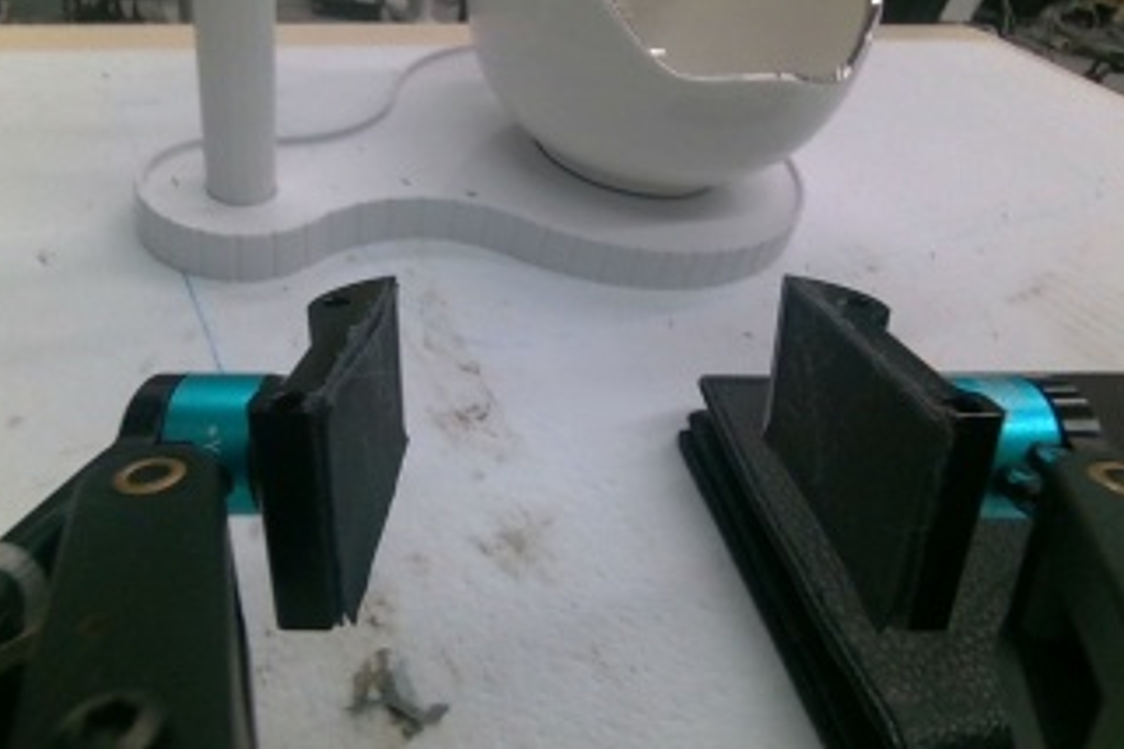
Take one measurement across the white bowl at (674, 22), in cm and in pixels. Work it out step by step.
True size: about 12.5 cm
Edge pixels: (477, 52), (863, 52)
Apparent size = 863 - 477 = 386 px
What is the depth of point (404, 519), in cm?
16.8
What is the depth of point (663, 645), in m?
0.157
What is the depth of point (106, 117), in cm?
26.7
